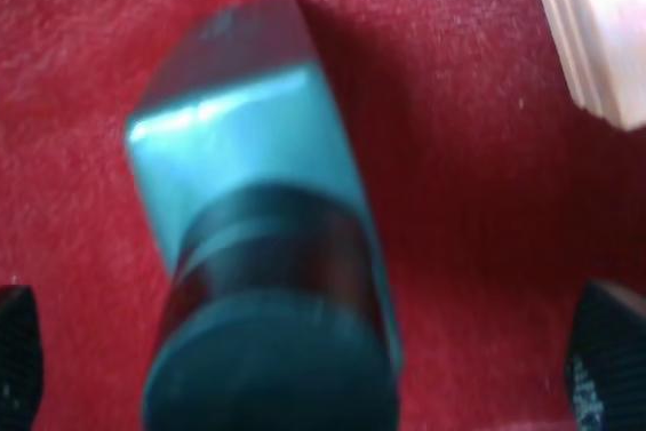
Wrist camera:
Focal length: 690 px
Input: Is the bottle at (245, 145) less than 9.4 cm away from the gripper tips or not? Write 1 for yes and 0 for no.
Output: 1
